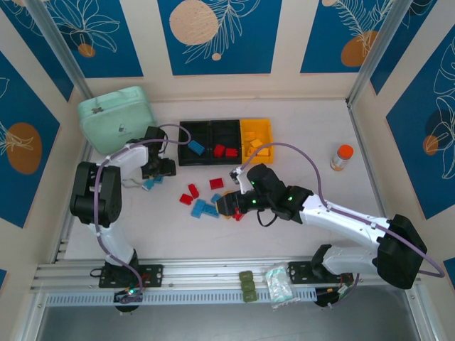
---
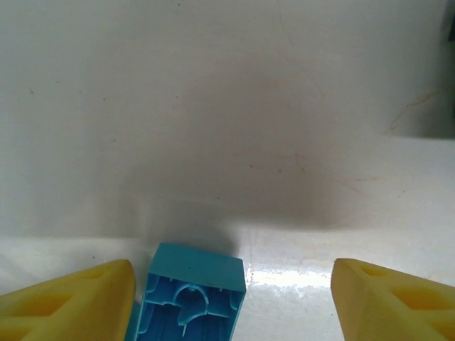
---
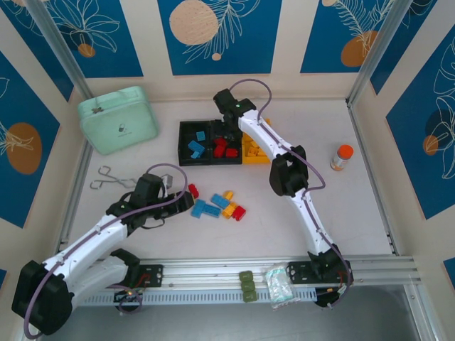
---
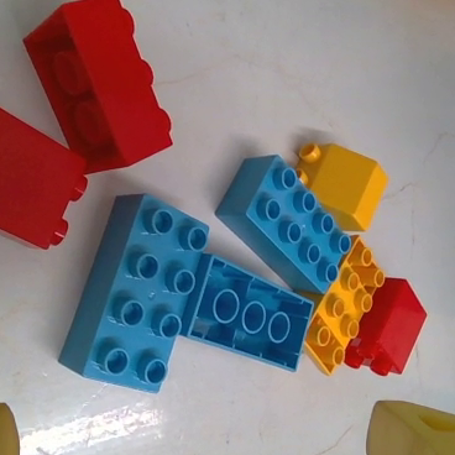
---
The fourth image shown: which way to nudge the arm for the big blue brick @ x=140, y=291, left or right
Left.
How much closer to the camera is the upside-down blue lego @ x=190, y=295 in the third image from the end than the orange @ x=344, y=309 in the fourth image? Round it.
14 centimeters.
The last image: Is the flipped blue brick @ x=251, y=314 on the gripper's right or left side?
Right.
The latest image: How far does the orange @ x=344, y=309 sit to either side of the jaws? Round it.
Right 7 centimeters.
